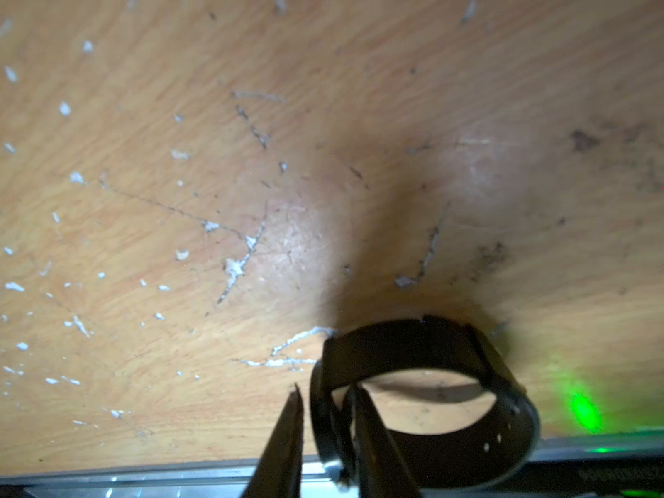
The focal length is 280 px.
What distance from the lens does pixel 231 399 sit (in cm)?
14.4

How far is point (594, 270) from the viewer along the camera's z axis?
0.083 metres

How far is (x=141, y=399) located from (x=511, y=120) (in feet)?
0.694

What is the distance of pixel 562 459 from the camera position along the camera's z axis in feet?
0.410

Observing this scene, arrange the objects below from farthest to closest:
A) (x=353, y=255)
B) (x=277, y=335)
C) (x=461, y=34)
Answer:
(x=277, y=335) > (x=353, y=255) > (x=461, y=34)

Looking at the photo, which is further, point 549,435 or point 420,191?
point 549,435

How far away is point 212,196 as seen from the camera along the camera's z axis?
3.48 inches

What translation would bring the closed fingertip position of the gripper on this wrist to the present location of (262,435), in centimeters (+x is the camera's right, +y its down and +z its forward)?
(-3.7, 4.9, 6.2)

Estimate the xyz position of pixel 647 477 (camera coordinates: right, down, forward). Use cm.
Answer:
(13.0, 8.8, 12.1)

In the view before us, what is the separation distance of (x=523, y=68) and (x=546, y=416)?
0.122 metres

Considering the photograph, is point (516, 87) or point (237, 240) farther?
point (237, 240)

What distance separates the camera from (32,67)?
0.250 ft

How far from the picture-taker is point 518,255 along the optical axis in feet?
0.275

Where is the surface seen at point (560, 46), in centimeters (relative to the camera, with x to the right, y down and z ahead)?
(4.8, -4.0, 6.0)

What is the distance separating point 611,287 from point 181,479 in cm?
27.2

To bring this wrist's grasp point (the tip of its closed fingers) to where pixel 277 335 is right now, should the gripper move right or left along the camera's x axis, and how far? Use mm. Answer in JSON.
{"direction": "left", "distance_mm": 20}

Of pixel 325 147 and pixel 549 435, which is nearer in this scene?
pixel 325 147

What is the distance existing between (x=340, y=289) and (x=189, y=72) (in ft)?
0.247

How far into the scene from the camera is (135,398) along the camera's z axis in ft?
0.525

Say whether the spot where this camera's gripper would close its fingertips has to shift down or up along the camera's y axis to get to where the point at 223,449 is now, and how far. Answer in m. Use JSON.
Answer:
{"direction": "down", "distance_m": 0.068}

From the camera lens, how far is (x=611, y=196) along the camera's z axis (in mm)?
73

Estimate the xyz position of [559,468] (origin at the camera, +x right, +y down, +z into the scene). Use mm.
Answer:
(99, 90, 127)

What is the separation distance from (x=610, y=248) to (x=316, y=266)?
8.3cm

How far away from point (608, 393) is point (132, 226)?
182 millimetres

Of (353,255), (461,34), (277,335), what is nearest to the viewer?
(461,34)

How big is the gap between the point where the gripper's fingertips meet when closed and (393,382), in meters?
0.035

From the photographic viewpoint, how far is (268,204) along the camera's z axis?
0.286 feet
